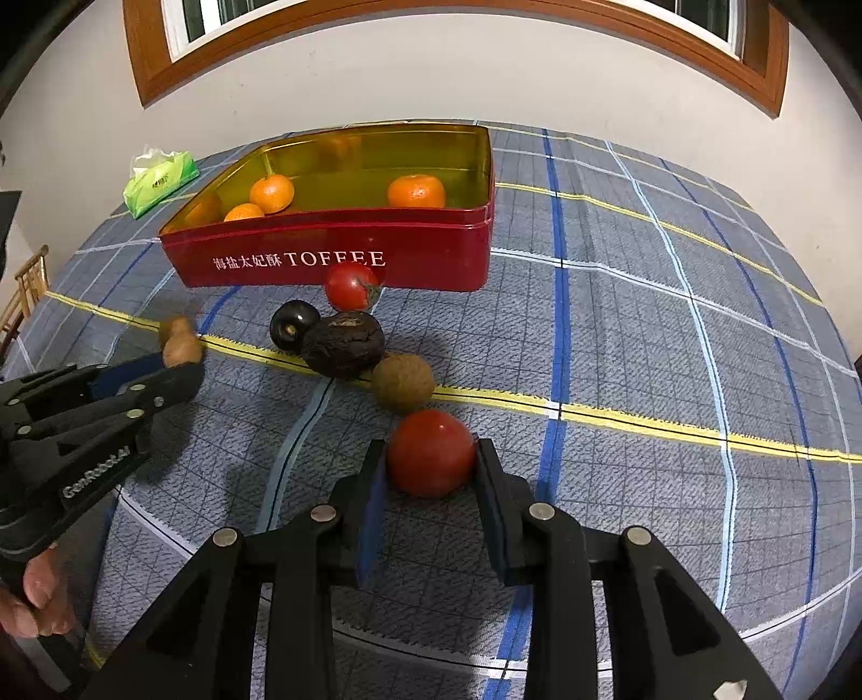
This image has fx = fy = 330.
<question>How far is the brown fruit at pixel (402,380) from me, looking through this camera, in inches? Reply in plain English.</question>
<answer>The estimated depth of the brown fruit at pixel (402,380) from the camera is 5.1 in.</answer>
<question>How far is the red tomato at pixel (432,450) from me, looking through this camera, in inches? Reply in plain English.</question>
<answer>The estimated depth of the red tomato at pixel (432,450) from the camera is 4.2 in.</answer>
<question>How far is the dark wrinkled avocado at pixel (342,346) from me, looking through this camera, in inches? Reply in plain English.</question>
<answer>The estimated depth of the dark wrinkled avocado at pixel (342,346) from the camera is 5.2 in.</answer>
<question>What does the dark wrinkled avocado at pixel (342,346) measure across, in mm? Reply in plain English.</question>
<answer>The estimated width of the dark wrinkled avocado at pixel (342,346) is 36 mm.</answer>
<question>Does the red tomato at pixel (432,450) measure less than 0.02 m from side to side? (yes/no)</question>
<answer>no</answer>
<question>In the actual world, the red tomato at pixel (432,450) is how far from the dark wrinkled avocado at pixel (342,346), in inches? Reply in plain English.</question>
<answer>Between the red tomato at pixel (432,450) and the dark wrinkled avocado at pixel (342,346), the distance is 2.3 in.</answer>
